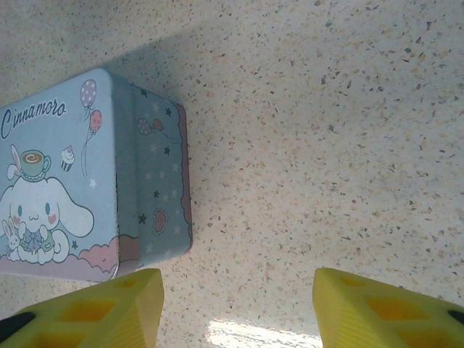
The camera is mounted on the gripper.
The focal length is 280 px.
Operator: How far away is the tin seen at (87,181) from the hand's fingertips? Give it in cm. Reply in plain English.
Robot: Measured from the fingertips, the tin is 12.3 centimetres away.
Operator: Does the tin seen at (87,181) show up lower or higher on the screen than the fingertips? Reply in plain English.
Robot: In the photo, the tin seen at (87,181) appears higher than the fingertips.
